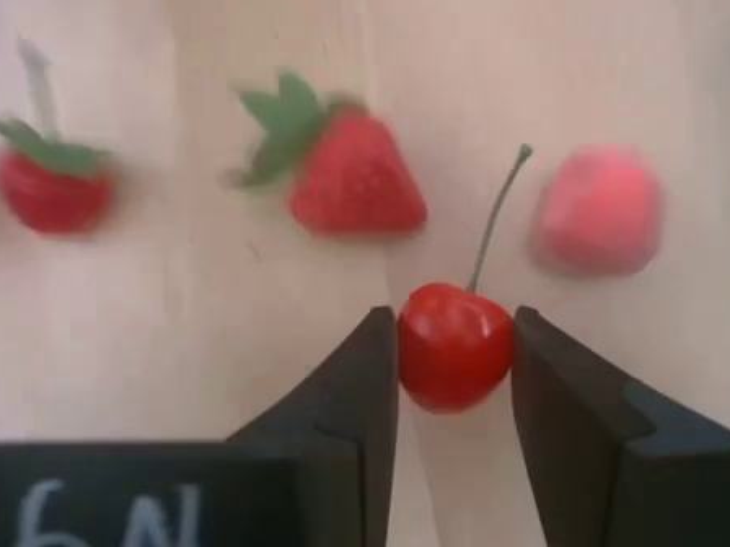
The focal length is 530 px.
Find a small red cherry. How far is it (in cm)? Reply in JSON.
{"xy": [455, 347], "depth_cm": 9.5}
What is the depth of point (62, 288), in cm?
14.6
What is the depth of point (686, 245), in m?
0.141
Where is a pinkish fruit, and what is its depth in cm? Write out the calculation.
Location: (595, 207)
Edges: (597, 147), (597, 275)
Size in pixels = 275 - 147 = 128 px
Actual size: about 3.1 cm
Distance = focal length * actual size / size in pixels = 530 * 3.1 / 128 = 12.8 cm
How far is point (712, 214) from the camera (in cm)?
14.2
